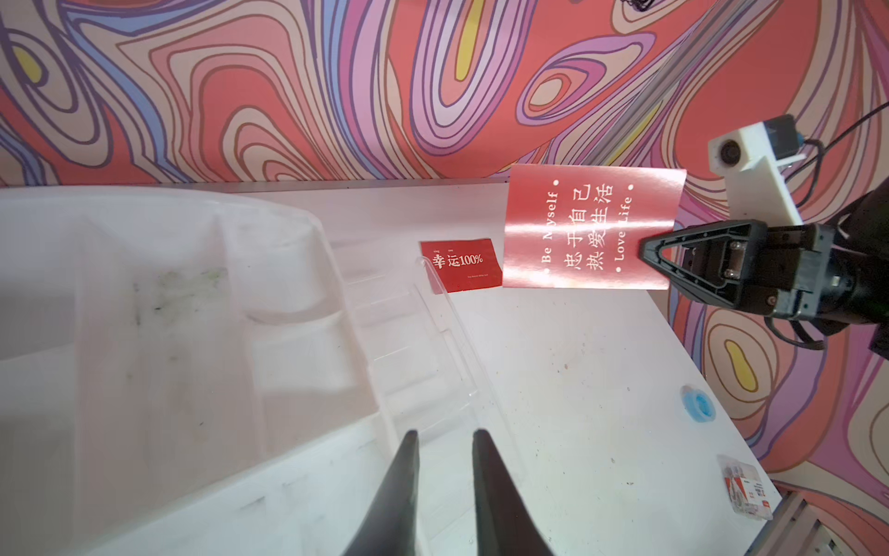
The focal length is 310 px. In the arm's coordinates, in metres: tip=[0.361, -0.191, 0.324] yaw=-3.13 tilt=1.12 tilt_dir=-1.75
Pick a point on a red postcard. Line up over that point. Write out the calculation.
Red postcard: at (581, 213)
Where the gripper would land: (340, 489)
Offset right in the picture ≈ 0.135 m
Offset up in the picture ≈ 0.176 m
Picture right, in the arm's axes = (cos(yaw), sin(yaw)) = (cos(-3.13), sin(-3.13)) = (-1.000, -0.012)
Picture up, in the arm's axes = (-sin(yaw), cos(yaw)) = (0.012, -1.000)
Move = offset right × picture right + offset up × picture up = 0.135 × (-1.000, -0.012) + 0.176 × (0.012, -1.000) = (-0.133, -0.178) m
Target = tip + move = (0.361, -0.191) + (-0.133, -0.178) = (0.228, -0.369) m
Length of the move = √((-0.133)² + (-0.178)²) = 0.222 m
Lined up to begin with (within 0.02 m)? 0.222 ≥ 0.02, so no
